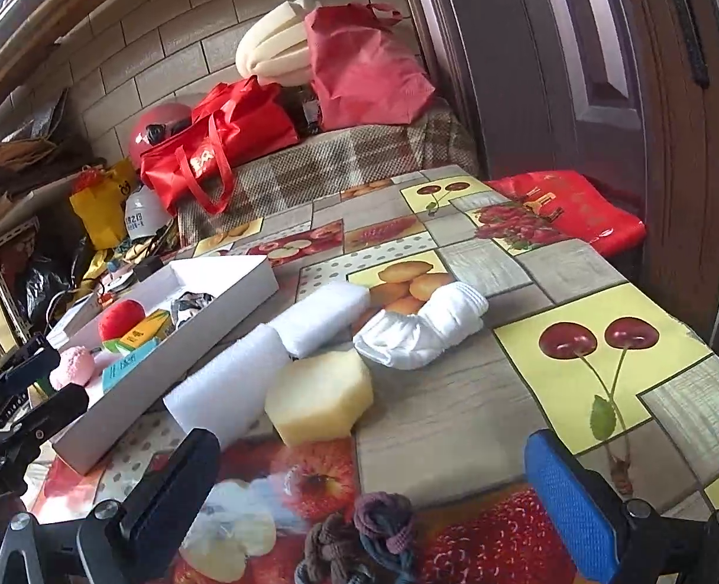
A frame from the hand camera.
> the depth at the spot at (339, 308)? Use a full sentence.
The estimated depth of the spot at (339, 308) from the camera is 30.1 cm.
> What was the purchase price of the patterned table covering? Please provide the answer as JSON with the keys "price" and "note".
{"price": null, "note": "The purchase price of the table covering cannot be determined from the photo."}
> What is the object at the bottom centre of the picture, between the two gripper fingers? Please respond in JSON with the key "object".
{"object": "knotted cords or rope in brown, blue and purple tones"}
> Given the table at (495, 279) and the spot at (314, 503), return the one farther from the camera. Use a full sentence.
Between the table at (495, 279) and the spot at (314, 503), the more distant from the lens is the table at (495, 279).
> For this image, determine the depth of the spot at (126, 323). Tell me briefly.
The depth of the spot at (126, 323) is 36.5 cm.
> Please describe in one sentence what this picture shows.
The picture shows a table with a fruit-patterned covering that holds white foam-like blocks, a pale yellow chunk, a bundle of white fabric, knotted cords and an open white box of small items, with red bags in the background and parts of a gripper in the foreground.
